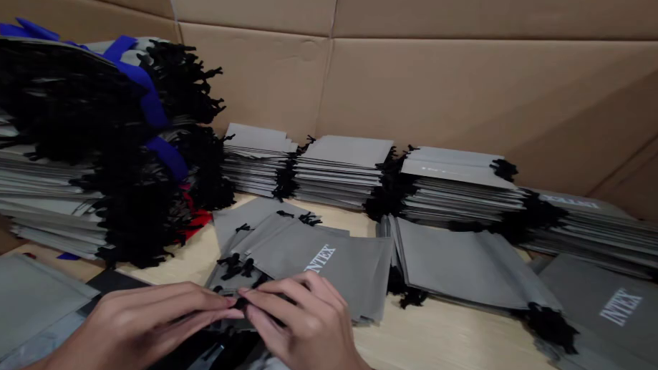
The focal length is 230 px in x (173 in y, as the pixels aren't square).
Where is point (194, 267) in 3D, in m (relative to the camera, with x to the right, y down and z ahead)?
(-0.208, 0.170, 0.313)

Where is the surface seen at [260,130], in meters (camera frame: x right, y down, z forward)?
(-0.209, -0.219, 0.667)

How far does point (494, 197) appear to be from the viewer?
44.5cm

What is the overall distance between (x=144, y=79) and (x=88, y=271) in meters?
0.36

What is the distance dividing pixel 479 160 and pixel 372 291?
0.46 m

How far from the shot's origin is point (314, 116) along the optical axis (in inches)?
26.92

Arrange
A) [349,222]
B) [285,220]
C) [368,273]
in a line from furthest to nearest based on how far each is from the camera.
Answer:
[349,222]
[285,220]
[368,273]

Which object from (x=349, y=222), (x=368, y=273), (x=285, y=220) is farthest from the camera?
(x=349, y=222)

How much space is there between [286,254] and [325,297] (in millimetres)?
119

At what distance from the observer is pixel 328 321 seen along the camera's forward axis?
20.0 centimetres

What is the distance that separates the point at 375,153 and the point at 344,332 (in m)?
0.44

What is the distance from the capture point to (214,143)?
407mm

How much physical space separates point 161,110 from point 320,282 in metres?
0.35

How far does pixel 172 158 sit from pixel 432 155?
0.54 metres

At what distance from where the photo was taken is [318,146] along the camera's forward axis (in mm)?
569

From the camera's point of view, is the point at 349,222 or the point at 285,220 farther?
the point at 349,222

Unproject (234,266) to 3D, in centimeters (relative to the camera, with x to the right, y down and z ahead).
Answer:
(-12.4, 14.2, 27.2)

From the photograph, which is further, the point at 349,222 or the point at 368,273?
the point at 349,222

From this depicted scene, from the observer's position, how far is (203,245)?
14.15 inches

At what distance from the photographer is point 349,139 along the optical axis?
609 mm

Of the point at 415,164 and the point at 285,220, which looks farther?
the point at 415,164

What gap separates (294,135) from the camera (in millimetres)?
718

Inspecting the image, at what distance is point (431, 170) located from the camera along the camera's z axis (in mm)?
501
